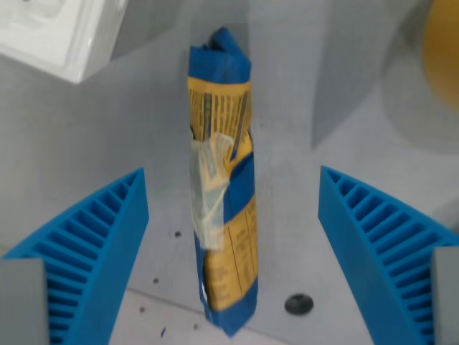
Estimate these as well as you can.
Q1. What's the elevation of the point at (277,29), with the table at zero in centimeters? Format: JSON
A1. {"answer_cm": 0.0}

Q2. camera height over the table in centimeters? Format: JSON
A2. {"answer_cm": 20.8}

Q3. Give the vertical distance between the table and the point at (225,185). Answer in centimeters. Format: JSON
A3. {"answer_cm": 3.3}

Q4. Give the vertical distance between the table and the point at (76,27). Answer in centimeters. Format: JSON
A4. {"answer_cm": 4.6}

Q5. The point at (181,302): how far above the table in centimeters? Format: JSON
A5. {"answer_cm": 0.0}

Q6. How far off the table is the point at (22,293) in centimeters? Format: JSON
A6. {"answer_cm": 14.0}

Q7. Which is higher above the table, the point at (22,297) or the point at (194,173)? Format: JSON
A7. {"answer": "point at (22,297)"}

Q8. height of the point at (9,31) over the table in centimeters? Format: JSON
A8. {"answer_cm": 4.6}

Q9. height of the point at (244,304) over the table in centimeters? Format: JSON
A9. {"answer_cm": 2.9}

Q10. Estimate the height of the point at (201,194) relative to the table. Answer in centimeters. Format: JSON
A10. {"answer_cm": 3.6}

